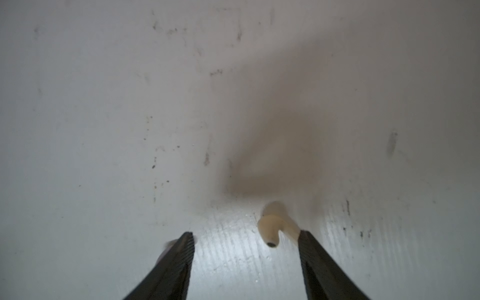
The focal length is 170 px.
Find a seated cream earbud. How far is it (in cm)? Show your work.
Pixel: (274, 222)
Edges: (265, 242), (289, 217)
Apparent size = sqrt((289 - 265)^2 + (242 - 217)^2) = 35 px
Real size: about 2.4 cm
Distance from the camera = focal length * real size / apparent size = 170 * 2.4 / 35 = 11.7 cm
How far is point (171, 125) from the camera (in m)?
0.130
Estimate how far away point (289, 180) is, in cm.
11.4
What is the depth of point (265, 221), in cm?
11.7
